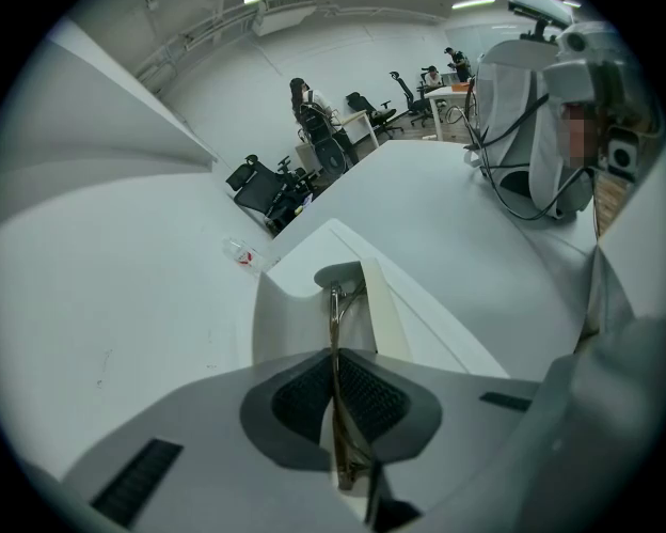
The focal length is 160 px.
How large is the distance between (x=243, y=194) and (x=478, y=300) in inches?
77.43

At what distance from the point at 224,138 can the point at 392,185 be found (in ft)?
9.87

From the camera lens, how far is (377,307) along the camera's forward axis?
0.11 m

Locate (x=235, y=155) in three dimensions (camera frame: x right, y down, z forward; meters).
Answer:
(-1.639, -1.872, 2.141)

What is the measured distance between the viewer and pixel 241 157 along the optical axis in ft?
7.23

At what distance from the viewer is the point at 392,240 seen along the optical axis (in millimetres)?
381

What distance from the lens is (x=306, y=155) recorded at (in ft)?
8.45

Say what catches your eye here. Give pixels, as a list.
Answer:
- pale open glasses case [295, 316]

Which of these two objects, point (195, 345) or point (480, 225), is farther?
point (480, 225)

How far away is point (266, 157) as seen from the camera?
7.795 feet

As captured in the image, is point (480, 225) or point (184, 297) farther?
point (480, 225)

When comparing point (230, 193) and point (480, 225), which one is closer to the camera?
point (480, 225)

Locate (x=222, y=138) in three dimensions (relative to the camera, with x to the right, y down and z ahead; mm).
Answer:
(-1789, -2086, 1885)

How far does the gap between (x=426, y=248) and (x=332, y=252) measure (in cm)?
24.1

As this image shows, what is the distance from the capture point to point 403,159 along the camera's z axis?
0.57 metres

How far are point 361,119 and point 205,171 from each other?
2.91m

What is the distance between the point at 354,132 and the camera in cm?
261.1

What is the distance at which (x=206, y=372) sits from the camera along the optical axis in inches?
6.34
